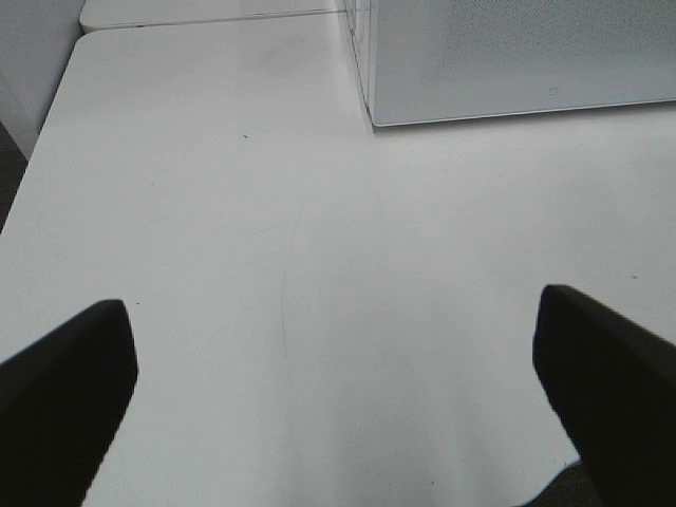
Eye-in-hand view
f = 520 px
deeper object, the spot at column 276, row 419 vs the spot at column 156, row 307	spot at column 156, row 307
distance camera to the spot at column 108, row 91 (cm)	60
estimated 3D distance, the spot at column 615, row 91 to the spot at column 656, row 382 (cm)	51
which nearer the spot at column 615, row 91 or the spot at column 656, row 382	spot at column 656, row 382
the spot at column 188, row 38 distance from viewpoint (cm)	66
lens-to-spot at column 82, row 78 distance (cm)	62
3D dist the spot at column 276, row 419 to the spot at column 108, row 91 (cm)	44
